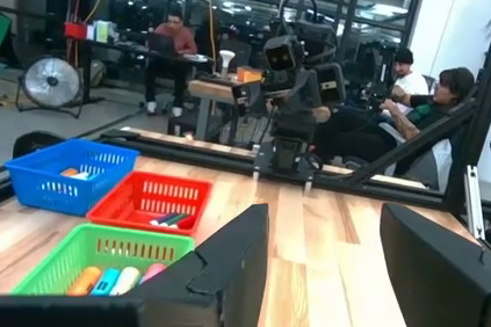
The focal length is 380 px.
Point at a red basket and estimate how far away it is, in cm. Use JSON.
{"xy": [150, 195], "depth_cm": 52.6}
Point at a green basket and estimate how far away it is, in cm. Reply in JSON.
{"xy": [101, 246], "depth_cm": 36.6}
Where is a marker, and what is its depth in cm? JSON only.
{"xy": [130, 275], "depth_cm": 35.7}
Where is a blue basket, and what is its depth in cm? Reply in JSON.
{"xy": [50, 191], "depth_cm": 47.1}
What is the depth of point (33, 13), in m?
4.323
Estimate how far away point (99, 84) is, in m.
4.634
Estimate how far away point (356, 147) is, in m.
2.409
